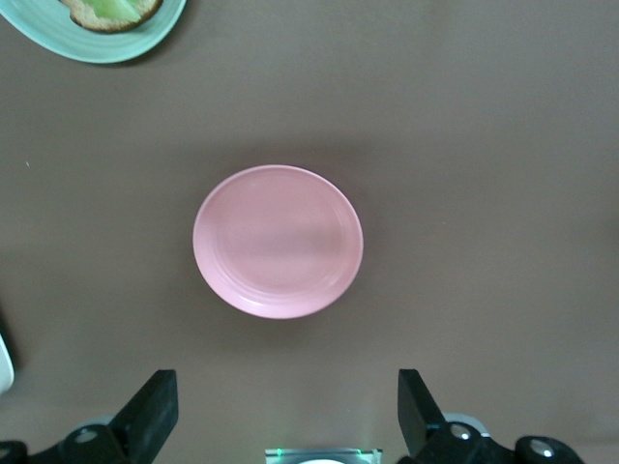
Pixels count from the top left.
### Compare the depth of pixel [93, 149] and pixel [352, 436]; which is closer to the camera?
pixel [93, 149]

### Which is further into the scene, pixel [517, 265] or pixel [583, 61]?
pixel [517, 265]

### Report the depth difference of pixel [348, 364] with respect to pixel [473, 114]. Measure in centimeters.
13.5cm

